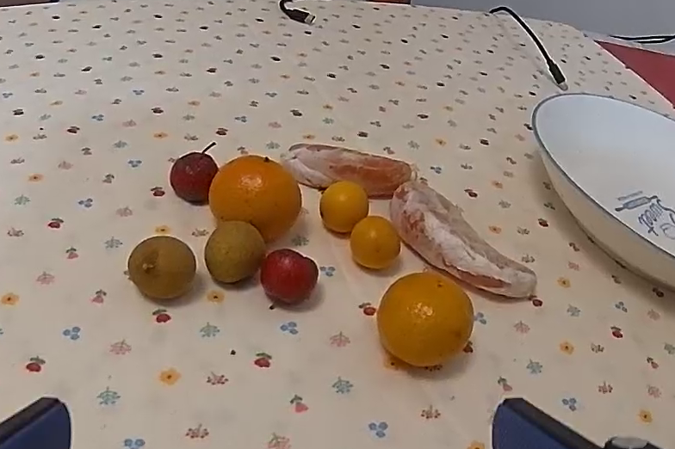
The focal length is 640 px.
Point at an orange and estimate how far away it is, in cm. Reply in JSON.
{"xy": [250, 187], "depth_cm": 28.3}
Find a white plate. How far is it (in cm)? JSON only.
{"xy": [647, 184], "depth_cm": 39.5}
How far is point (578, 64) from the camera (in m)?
0.58
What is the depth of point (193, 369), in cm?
24.1
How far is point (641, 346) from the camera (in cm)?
28.1
